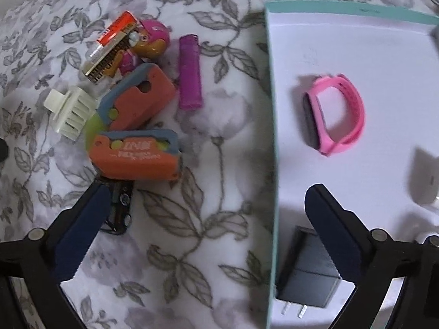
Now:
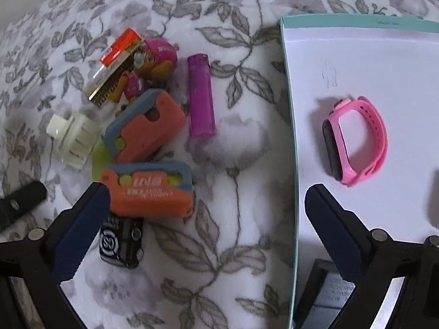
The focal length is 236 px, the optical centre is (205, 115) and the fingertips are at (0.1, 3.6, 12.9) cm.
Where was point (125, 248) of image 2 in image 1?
[114, 213]
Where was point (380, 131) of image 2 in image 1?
[358, 106]
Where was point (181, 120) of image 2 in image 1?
[172, 93]
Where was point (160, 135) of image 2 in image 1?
[151, 105]
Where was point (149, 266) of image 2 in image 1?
[136, 232]
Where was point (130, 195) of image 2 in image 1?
[120, 157]
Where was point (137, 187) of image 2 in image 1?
[127, 150]
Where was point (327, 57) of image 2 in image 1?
[310, 40]
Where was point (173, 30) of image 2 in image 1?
[167, 13]
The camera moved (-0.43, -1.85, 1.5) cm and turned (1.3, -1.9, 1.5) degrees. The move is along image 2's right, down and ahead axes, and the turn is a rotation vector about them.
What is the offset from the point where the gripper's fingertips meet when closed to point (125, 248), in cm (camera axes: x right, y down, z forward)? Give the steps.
In image 1: (114, 213)
Lens distortion: too large to triangulate
Depth ≈ 14.9 cm
Right of the camera ≈ -6.0 cm
Down from the camera ≈ 10.0 cm
From the fingertips = (right, down, depth) - fingertips = (-6.0, 10.0, 14.9) - (0.1, 3.6, 12.9) = (-6.1, 6.4, 2.0) cm
Between the fingers? no
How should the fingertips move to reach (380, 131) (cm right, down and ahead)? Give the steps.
In image 1: (358, 106)
Lens distortion: too large to triangulate
Depth ≈ 13.9 cm
Right of the camera ≈ 12.9 cm
Down from the camera ≈ 1.1 cm
From the fingertips = (right, down, depth) - fingertips = (12.9, 1.1, 13.9) - (0.1, 3.6, 12.9) = (12.8, -2.5, 1.0) cm
Between the fingers? no
